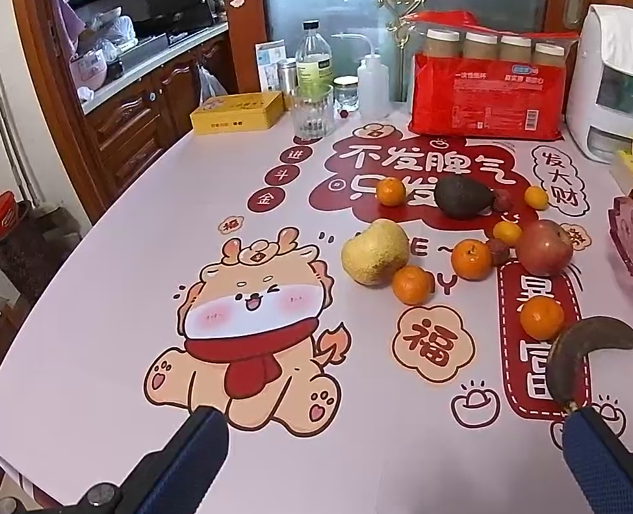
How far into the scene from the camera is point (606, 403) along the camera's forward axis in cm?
28.3

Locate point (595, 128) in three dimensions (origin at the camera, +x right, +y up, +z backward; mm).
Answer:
(471, 241, -549)

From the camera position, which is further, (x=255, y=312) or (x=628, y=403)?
(x=255, y=312)

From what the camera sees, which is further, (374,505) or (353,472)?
(353,472)

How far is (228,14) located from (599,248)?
34.45 inches

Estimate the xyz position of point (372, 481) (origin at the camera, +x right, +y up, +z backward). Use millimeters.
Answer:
(39, -179, -281)

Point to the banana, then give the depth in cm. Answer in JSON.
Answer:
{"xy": [582, 351], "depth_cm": 30.7}

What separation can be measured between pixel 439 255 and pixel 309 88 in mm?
485

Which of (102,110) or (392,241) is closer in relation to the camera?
(392,241)

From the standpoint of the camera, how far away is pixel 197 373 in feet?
1.25

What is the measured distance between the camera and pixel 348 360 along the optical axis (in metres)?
0.37

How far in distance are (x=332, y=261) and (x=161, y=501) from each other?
1.328 feet

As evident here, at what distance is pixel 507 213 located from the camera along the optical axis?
501 millimetres

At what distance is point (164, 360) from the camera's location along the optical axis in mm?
399

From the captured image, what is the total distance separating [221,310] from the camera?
1.439ft

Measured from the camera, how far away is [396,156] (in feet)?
2.10

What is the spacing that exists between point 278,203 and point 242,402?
1.005 ft

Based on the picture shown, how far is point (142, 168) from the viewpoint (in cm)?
165.0
